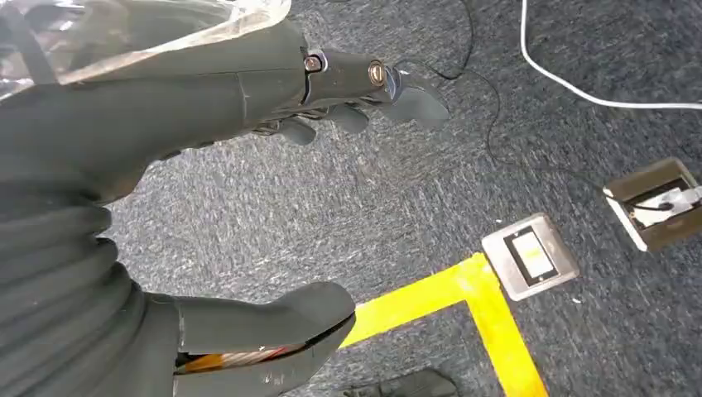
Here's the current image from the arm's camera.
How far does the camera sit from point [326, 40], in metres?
About 0.760 metres.

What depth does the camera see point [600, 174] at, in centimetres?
Somewhere near 57.6 centimetres.

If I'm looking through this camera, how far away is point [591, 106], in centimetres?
Approximately 59.8 centimetres.

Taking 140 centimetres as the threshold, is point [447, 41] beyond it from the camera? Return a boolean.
False

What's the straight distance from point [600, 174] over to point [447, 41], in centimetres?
About 36.4 centimetres, straight-line.

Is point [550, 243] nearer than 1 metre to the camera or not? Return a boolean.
True

